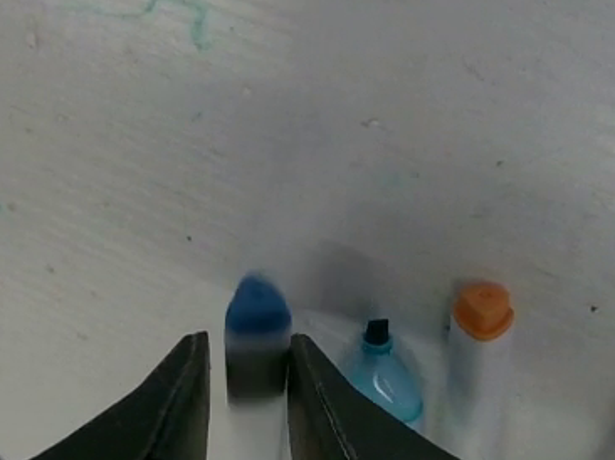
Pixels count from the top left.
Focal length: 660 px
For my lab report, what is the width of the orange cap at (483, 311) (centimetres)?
1.3 centimetres
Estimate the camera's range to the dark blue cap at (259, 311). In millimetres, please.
147 millimetres
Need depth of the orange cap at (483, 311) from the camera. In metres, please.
0.140 metres
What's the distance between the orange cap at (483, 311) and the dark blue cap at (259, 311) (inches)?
1.9 inches
